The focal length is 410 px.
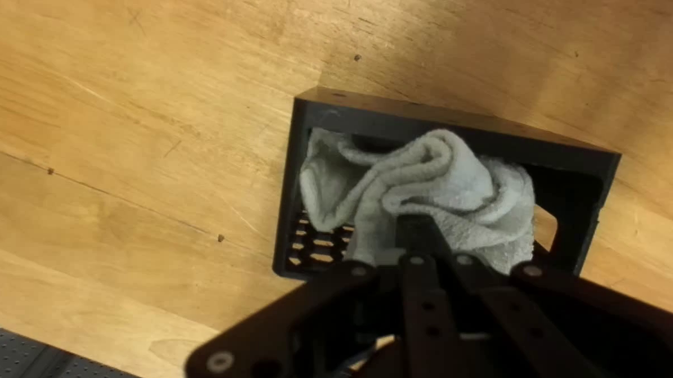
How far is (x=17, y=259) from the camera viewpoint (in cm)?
32.9

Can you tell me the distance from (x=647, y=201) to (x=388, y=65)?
219mm

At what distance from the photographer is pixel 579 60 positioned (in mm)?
279

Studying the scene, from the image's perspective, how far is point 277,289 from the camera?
1.090 ft

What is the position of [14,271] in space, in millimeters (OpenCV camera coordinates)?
(-256, 66, 332)

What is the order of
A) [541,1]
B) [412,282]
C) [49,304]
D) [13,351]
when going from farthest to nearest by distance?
[13,351]
[49,304]
[541,1]
[412,282]

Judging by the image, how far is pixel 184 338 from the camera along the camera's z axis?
34.6cm

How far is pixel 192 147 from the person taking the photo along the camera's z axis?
0.30m

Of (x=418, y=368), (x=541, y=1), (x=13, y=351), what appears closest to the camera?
(x=418, y=368)

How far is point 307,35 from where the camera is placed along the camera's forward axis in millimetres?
279

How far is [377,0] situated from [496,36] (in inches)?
3.29

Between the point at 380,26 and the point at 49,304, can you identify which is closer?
the point at 380,26

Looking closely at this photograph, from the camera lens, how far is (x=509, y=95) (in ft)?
0.94

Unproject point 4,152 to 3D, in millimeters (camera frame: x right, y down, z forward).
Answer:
(-243, -27, 306)

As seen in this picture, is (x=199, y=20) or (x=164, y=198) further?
(x=164, y=198)

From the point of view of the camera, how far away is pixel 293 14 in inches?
10.86

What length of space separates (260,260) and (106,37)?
19.1 centimetres

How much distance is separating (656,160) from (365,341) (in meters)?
0.29

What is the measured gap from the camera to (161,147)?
0.993 ft

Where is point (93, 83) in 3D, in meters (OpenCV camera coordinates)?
(-0.170, -0.074, 0.291)

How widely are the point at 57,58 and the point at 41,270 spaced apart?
167mm

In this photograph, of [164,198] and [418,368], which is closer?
[418,368]

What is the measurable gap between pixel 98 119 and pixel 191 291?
14.7 cm
